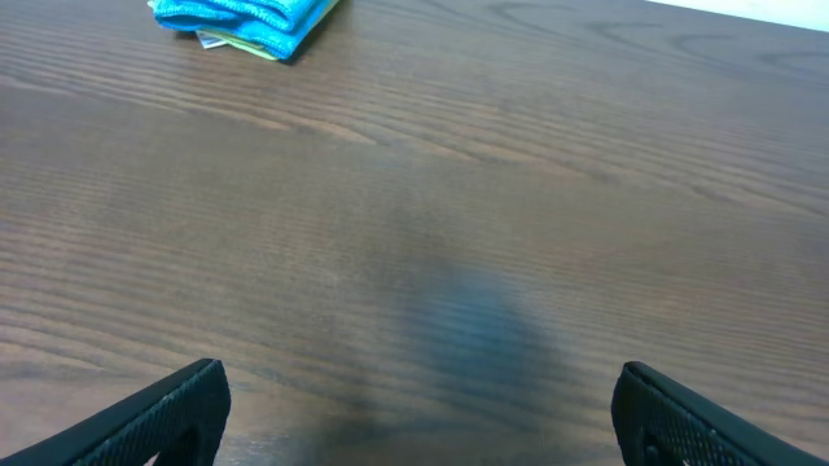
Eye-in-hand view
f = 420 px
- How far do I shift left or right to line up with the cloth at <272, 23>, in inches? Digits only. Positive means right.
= -4.4
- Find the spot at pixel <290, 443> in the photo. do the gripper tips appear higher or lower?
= Higher.
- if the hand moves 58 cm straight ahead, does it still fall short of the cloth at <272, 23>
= No.
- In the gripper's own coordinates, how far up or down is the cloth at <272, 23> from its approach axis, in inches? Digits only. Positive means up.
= 3.0
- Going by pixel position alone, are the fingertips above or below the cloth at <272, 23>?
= Below.
